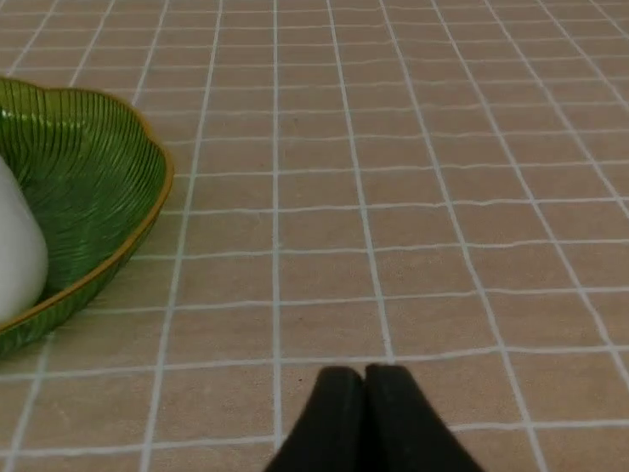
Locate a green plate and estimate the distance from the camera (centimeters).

<118, 150>, 42.0 centimetres

